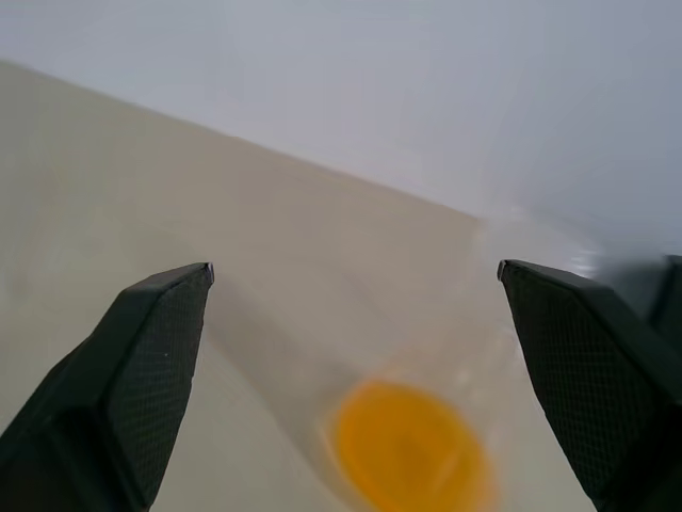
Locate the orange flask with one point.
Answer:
(469, 353)

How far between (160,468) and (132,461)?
0.01 metres

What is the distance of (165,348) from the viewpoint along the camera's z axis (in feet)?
0.24

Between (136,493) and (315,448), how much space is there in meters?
0.17

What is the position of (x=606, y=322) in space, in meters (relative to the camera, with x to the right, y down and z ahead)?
(0.042, 0.011, 0.065)

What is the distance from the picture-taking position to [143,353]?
0.213 ft

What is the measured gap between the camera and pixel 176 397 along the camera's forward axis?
79mm

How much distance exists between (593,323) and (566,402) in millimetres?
17

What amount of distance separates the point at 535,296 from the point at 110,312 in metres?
0.08

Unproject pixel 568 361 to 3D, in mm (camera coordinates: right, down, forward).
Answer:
(41, 19, 73)

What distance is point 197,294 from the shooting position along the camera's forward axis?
0.09 meters

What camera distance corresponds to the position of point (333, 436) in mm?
230

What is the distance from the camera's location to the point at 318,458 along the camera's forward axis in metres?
0.22

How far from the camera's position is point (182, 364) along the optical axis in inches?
3.27

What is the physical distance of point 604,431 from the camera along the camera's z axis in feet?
0.21
